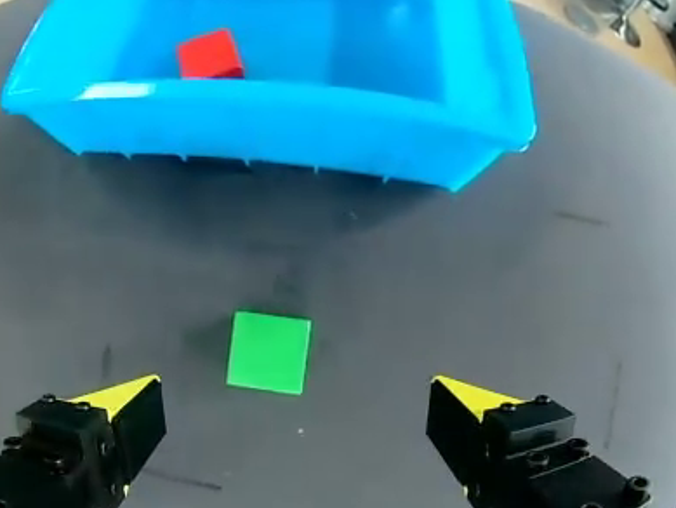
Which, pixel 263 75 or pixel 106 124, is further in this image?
pixel 263 75

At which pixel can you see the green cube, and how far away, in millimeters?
(266, 352), 137 millimeters

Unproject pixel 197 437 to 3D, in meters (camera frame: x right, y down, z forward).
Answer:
(-0.067, 0.089, 0.153)

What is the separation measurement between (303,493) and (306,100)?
0.170 m

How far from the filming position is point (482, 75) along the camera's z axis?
14.3cm

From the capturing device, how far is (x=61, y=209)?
166mm

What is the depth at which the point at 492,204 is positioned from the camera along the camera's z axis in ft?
0.607

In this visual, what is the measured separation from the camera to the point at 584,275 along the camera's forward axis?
0.600ft

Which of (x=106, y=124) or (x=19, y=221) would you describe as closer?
(x=106, y=124)

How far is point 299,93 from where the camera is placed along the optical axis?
111 millimetres

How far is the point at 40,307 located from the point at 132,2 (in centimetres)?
20.6

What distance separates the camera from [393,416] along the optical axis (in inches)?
6.37

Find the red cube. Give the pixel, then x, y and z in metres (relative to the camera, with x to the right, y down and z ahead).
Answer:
[211, 53], at (-0.061, -0.100, 0.154)

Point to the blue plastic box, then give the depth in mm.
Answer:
[277,129], 139 mm

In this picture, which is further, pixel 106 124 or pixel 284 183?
pixel 284 183

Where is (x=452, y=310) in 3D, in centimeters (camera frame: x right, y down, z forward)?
(5.6, 2.7, 17.3)

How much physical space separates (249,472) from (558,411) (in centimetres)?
14.1

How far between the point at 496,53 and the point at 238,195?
13.9 cm

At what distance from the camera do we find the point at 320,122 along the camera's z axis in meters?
0.130

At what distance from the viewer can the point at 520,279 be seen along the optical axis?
17.9cm
